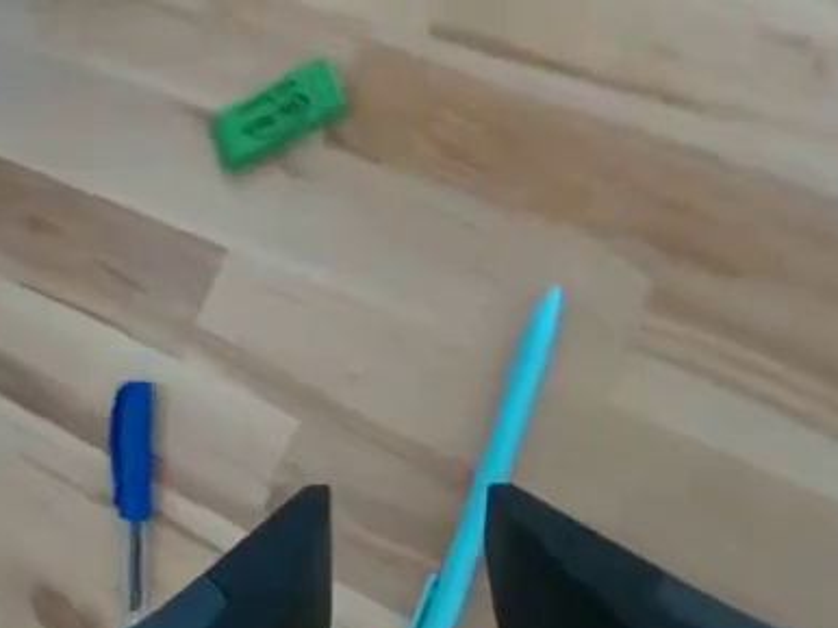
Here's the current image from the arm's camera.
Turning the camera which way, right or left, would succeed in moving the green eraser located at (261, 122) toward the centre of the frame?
Left.

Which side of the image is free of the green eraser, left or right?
Right.

